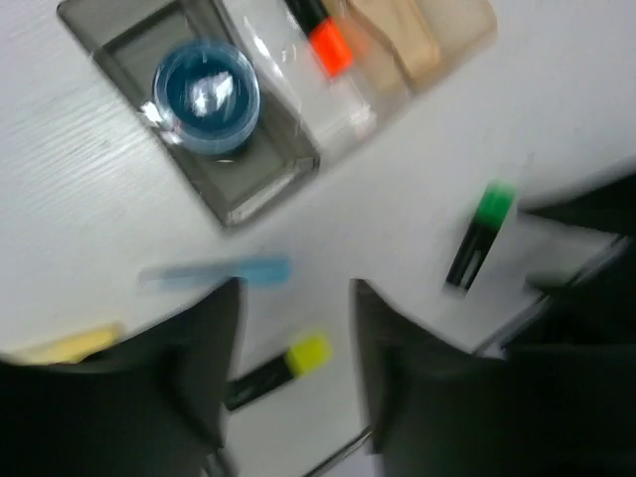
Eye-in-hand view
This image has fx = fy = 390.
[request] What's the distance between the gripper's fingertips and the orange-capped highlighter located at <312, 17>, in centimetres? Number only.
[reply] 23.2
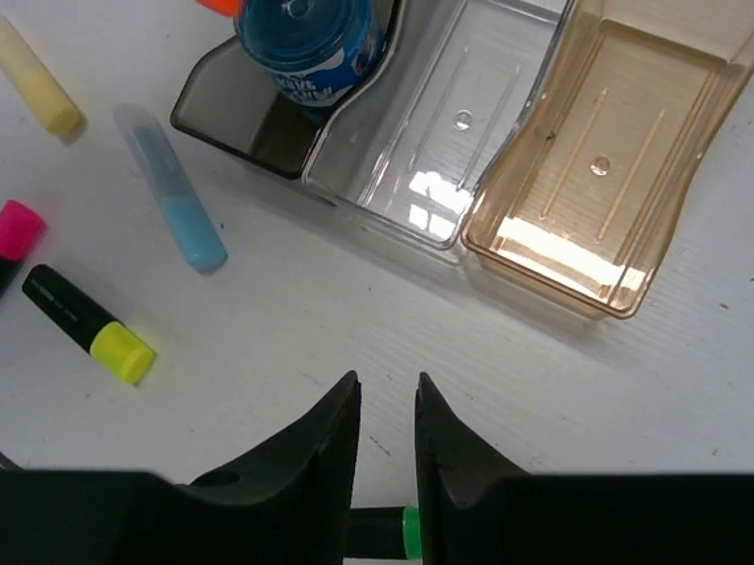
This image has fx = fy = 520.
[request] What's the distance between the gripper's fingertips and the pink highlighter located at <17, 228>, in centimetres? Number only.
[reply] 32.4
